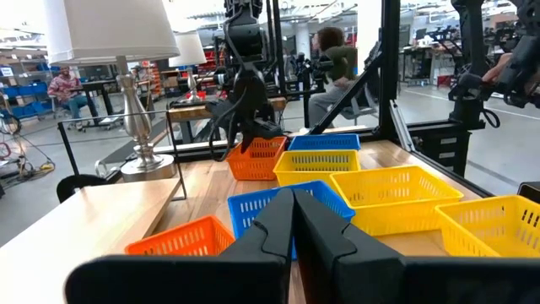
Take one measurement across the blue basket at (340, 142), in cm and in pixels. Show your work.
Real size ≈ 16.4 cm
Edges: (291, 142), (359, 142)
Size in pixels = 359 - 291 = 68 px
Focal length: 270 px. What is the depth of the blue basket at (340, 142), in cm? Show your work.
Depth = focal length * real size / size in pixels = 270 * 16.4 / 68 = 65.1 cm
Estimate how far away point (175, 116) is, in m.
1.835
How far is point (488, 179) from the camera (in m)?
2.440
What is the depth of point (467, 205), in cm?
34.8
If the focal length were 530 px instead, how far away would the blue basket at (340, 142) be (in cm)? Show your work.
Depth = focal length * real size / size in pixels = 530 * 16.4 / 68 = 127.8 cm
